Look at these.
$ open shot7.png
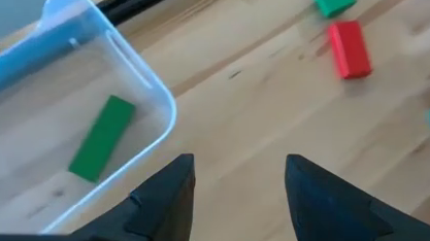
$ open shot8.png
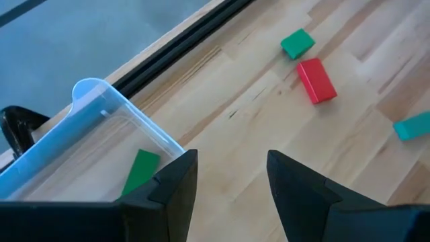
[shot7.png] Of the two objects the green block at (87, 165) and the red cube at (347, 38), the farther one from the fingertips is the red cube.
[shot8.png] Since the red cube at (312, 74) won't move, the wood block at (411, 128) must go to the left in the image to meet it.
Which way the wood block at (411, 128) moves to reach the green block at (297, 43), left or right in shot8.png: left.
